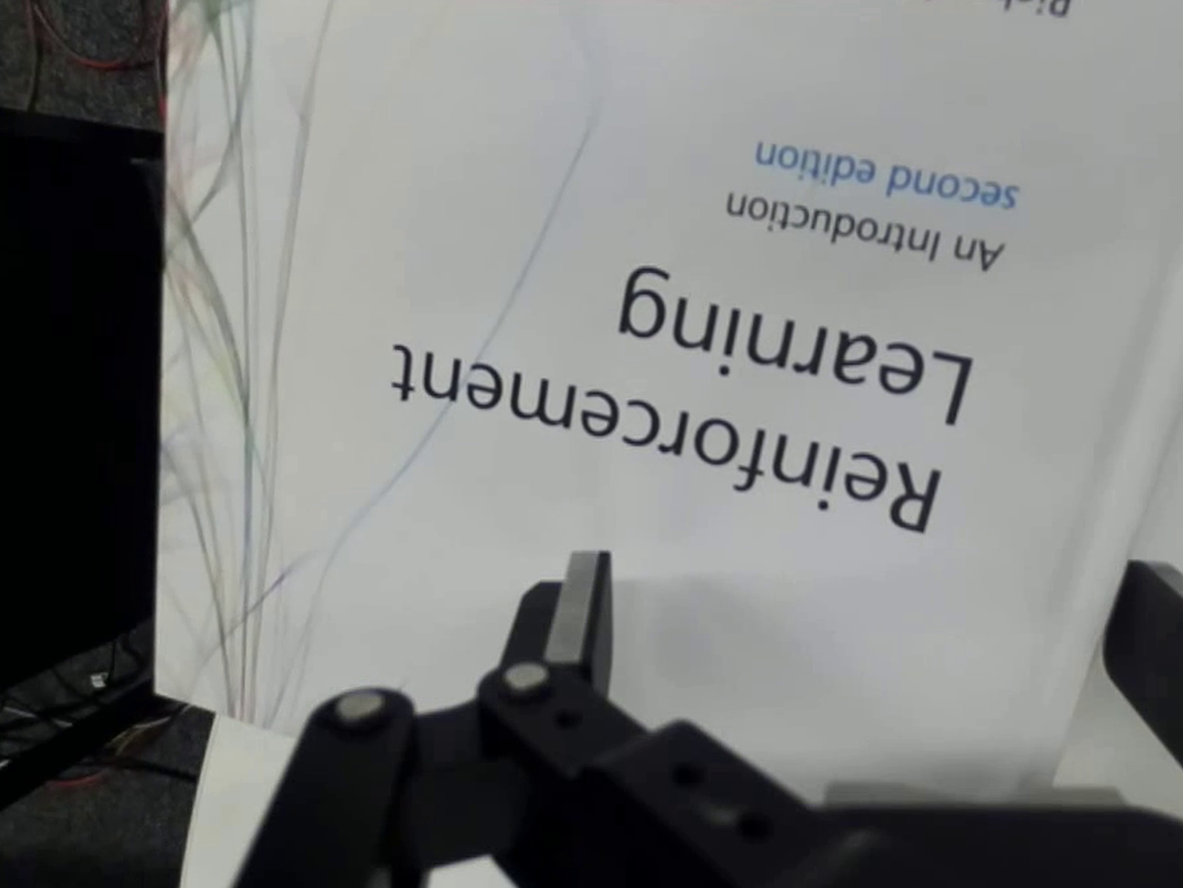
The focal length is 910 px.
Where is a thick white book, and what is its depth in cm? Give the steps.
Location: (709, 285)
Edges: (163, 396), (1181, 396)
Apparent size = 1181 − 163 = 1018 px
True size ≈ 19.8 cm
Distance = focal length × true size ÷ apparent size = 910 × 19.8 ÷ 1018 = 17.7 cm
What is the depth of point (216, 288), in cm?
18.8
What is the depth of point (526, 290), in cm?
17.1
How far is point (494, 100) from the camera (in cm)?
16.3
